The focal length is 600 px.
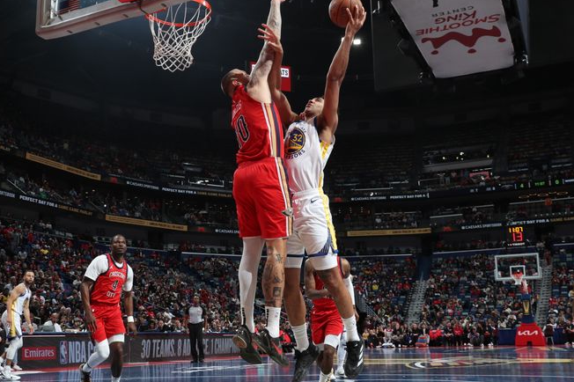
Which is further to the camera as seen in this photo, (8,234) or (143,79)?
(143,79)

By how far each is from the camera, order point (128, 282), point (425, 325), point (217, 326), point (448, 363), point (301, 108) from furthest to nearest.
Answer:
point (301, 108) → point (425, 325) → point (217, 326) → point (448, 363) → point (128, 282)

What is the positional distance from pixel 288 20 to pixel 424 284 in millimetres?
17204

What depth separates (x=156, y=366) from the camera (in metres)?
15.4

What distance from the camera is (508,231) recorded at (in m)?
26.6

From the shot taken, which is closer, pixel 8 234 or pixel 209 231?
pixel 8 234

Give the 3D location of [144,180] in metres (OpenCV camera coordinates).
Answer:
(-8.47, -0.60, 35.44)

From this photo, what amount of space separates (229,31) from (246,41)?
166cm

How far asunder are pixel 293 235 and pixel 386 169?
36.8m

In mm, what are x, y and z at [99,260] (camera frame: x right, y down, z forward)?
(-2526, 933, 8006)

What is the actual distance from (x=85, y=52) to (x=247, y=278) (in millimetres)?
31814

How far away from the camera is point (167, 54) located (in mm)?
14238

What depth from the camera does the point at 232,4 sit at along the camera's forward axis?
29534 mm

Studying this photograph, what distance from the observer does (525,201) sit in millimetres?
38979

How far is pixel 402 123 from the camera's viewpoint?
43137mm

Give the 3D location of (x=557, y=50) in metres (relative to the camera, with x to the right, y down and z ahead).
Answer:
(5.24, -2.72, 11.73)

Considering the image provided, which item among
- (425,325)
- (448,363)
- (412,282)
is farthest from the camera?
(412,282)

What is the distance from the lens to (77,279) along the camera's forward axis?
80.7 feet

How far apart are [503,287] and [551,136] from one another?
12281 millimetres

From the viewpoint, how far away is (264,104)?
4876mm

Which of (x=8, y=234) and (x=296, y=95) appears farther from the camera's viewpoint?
(x=296, y=95)

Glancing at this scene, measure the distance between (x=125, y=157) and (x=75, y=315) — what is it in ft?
60.8

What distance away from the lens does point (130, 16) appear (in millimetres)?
7593
